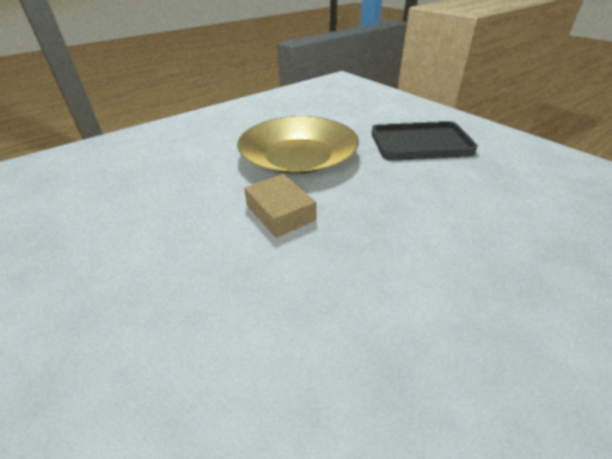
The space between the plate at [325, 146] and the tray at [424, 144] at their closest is 0.032 m.
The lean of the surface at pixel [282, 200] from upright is 90 deg.
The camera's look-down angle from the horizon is 40 deg.
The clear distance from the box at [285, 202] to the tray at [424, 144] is 0.147 m.
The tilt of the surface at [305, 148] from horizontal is 0 deg.
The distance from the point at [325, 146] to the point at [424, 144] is 0.138 m.
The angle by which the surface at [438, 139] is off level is 0 deg.
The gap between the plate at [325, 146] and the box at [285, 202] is 0.009 m.
